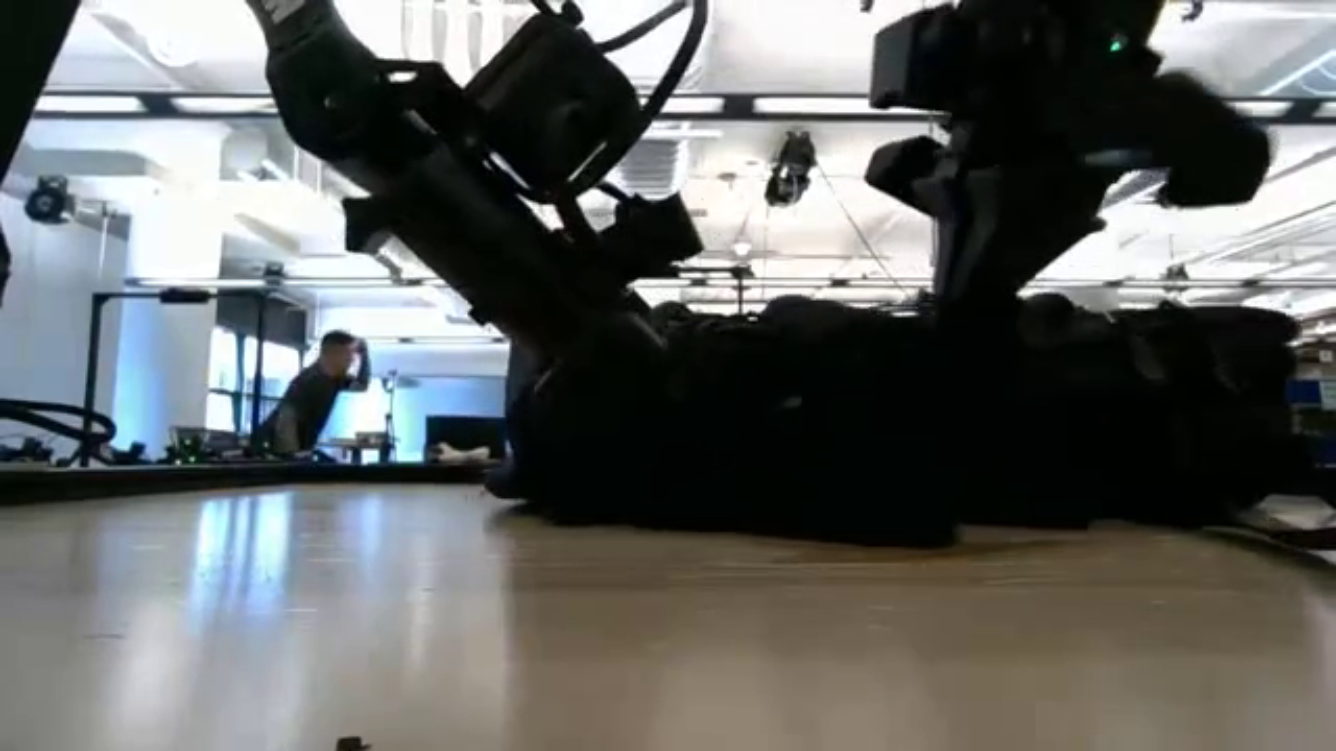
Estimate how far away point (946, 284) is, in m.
0.319
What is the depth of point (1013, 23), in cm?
25.3
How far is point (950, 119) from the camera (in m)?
0.323
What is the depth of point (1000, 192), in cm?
28.6
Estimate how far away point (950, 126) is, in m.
0.326
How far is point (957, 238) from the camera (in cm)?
31.7
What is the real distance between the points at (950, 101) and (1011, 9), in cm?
5.7
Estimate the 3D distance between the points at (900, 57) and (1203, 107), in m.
0.110
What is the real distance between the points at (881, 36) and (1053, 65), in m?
0.070
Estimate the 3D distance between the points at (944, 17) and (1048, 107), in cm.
6.0
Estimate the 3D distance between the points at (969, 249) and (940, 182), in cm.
3.6
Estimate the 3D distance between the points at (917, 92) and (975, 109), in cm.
3.6
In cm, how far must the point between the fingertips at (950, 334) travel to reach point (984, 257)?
3.8
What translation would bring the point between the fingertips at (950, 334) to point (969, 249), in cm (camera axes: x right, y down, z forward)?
0.4, -3.8, -1.1
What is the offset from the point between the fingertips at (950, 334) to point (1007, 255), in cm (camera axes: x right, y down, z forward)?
1.9, -3.4, -1.5
